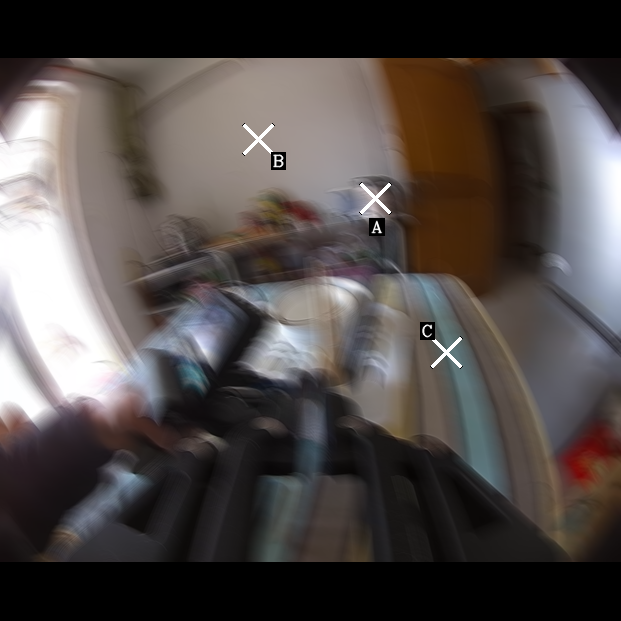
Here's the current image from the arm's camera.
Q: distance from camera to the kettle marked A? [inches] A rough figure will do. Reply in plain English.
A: The camera is 46 inches from the kettle marked A.
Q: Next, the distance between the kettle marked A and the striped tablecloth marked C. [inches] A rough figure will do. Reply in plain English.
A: 44 inches
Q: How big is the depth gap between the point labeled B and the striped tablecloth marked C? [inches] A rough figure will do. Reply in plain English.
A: Depth difference is 39 inches.
